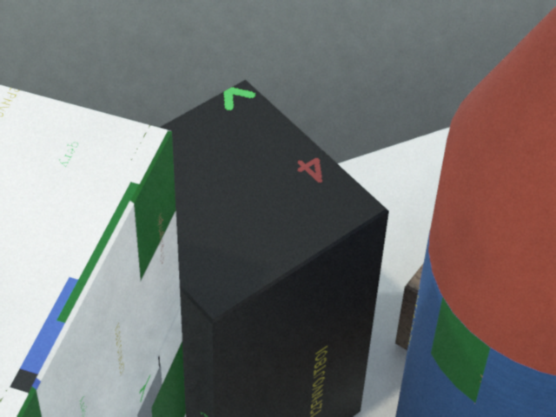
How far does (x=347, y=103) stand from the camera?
1.054 m

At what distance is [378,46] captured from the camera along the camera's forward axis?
1.019 metres

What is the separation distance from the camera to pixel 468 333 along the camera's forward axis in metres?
0.336

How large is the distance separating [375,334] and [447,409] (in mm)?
149

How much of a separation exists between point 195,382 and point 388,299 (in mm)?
133

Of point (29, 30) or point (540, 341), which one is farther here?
point (29, 30)

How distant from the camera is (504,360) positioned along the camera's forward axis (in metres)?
0.332

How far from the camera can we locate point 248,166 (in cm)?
41.2

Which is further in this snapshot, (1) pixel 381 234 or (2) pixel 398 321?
(2) pixel 398 321

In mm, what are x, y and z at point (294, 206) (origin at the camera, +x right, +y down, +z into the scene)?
(5, -1, 402)

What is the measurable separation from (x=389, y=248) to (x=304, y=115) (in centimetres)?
50.9

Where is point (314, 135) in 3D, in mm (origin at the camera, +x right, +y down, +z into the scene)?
(29, -58, 1065)

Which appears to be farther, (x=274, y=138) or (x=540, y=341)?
(x=274, y=138)

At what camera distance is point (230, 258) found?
1.278ft

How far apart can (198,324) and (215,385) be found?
0.085 ft

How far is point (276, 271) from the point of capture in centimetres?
38.7

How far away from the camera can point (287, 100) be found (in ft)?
3.347
